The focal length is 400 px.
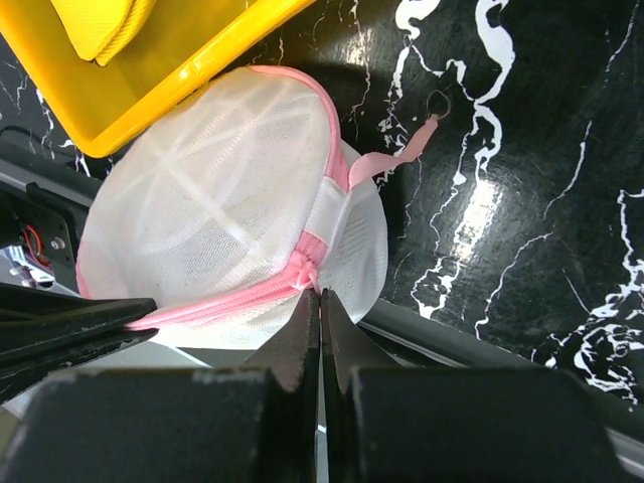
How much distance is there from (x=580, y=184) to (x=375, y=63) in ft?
0.42

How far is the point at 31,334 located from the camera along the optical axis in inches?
5.35

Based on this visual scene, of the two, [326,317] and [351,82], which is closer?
[326,317]

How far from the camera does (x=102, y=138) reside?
0.825 ft

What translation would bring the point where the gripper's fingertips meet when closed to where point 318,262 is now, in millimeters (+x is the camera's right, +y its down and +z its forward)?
(-1, -13, 2)

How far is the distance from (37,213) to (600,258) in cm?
50.5

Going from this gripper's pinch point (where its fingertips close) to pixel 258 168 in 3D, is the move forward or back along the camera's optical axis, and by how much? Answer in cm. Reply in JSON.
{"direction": "forward", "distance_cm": 2.0}

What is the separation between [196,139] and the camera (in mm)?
183

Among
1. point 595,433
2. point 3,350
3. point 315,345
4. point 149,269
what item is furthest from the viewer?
point 149,269

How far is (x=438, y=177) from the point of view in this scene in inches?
9.15

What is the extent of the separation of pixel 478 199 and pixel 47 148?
395 mm

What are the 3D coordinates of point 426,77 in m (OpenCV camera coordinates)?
(0.054, -0.091, 0.213)

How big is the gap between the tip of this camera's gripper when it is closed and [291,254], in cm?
2.0

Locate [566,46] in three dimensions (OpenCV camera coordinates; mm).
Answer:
(112, -93, 182)

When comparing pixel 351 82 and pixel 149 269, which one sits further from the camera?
pixel 351 82

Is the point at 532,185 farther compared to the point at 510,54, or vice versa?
the point at 532,185

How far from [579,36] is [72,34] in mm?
283

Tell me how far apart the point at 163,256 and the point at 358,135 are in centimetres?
13.6

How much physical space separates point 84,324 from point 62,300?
31 mm

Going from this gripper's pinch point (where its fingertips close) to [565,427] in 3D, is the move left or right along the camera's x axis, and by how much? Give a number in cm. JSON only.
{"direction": "right", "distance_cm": 2.1}

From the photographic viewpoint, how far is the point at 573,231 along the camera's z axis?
214 millimetres

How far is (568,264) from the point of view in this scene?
0.727 ft

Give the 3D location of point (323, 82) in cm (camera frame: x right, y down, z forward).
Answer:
(-0.2, -9.9, 23.7)

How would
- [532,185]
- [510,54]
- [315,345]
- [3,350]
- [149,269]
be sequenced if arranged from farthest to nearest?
[532,185]
[510,54]
[149,269]
[3,350]
[315,345]

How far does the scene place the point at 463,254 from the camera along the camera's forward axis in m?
0.25

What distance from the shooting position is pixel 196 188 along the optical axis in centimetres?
17.2

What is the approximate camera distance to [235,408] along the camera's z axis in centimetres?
3.2
